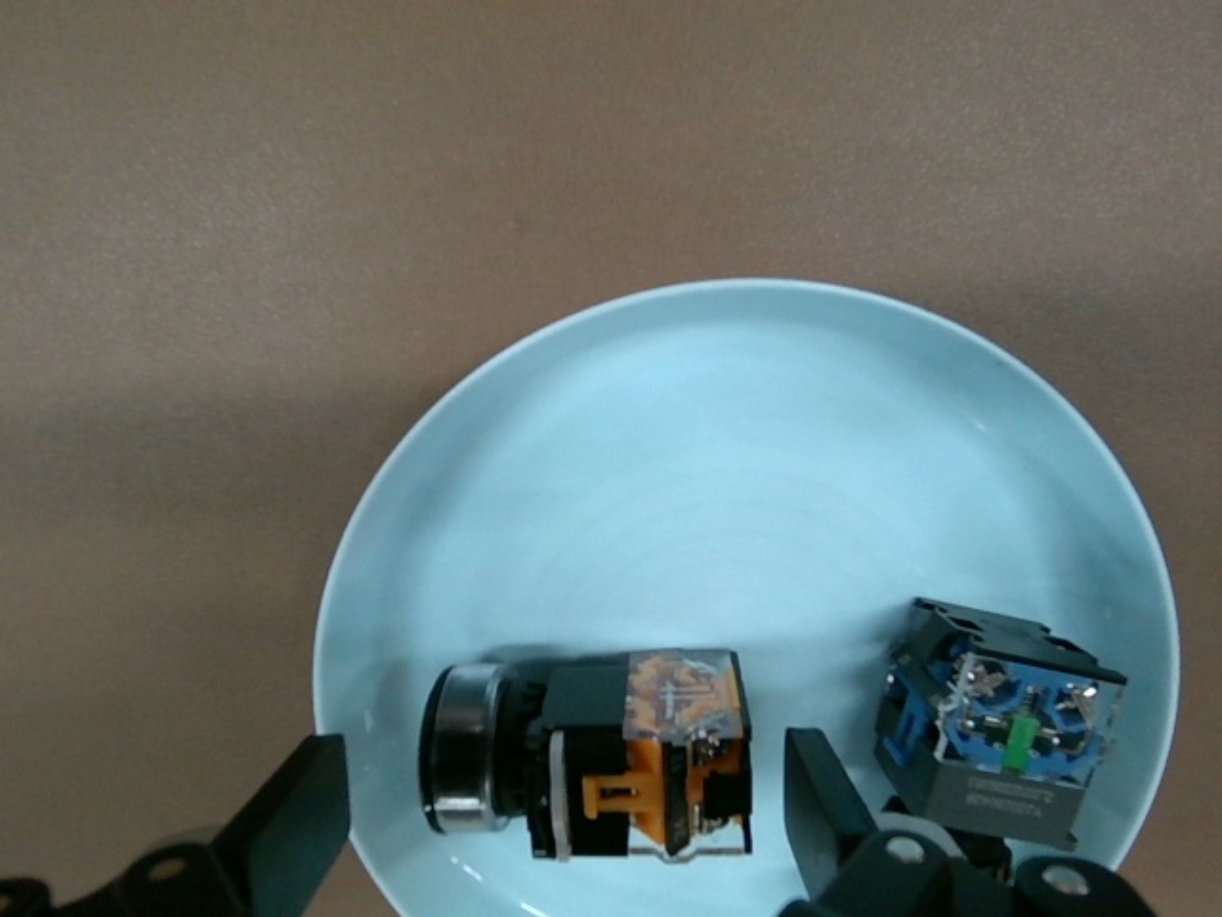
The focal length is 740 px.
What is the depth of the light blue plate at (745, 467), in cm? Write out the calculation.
Actual span ≈ 17.5 cm
Edges: (318, 644), (1159, 551)
Apparent span = √((1159 − 318)² + (644 − 551)²) = 846 px
Depth = focal length × actual span / apparent span = 740 × 17.5 / 846 = 15.3 cm
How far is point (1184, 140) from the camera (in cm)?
15.1
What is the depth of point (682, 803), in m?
0.144
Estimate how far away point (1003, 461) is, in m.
0.160
